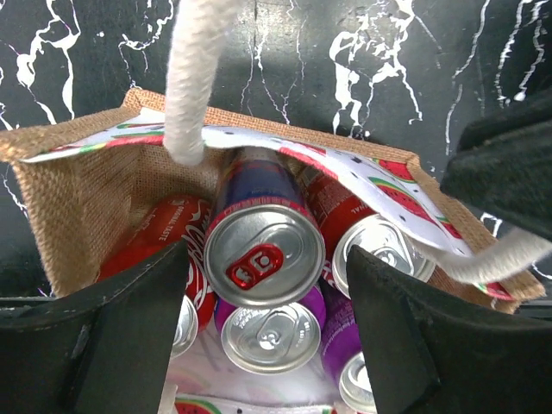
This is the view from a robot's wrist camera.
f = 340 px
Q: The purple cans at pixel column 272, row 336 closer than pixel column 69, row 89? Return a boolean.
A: True
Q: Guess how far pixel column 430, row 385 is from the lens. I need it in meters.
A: Around 0.070 m.
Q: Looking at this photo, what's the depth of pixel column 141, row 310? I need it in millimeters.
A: Around 98 mm.
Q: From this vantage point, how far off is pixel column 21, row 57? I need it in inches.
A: Around 8.7 in.
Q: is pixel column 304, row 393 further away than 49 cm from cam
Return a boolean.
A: False
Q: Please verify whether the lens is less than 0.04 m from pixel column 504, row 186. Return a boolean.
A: False
